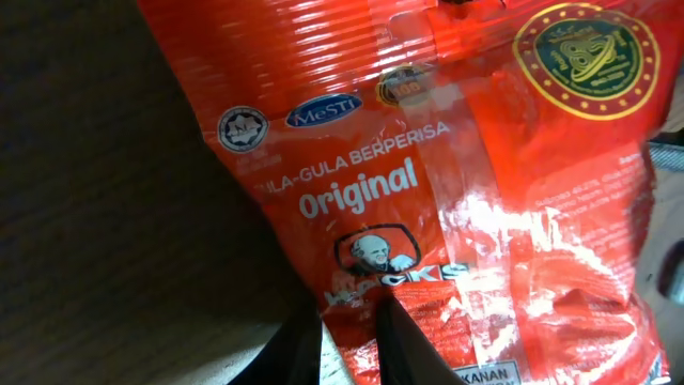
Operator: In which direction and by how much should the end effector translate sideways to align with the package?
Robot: Right 1.9 cm.
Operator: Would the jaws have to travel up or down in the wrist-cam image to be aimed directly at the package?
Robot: Up.
